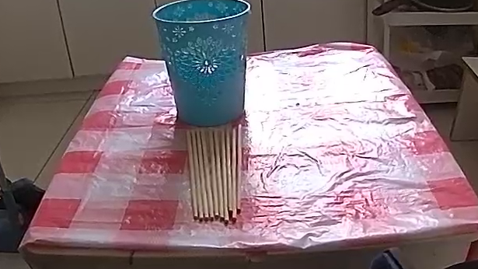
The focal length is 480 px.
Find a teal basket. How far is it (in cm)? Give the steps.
Location: (203, 33)
Edge pixels: (165, 61), (245, 61)
Apparent span = 245 − 165 = 80 px
Actual span ≈ 10.8 cm
Distance from the camera = focal length × actual span ÷ apparent span = 480 × 10.8 ÷ 80 = 64.8 cm
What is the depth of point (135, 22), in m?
1.717
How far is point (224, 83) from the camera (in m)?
0.650
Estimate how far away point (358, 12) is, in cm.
155.6
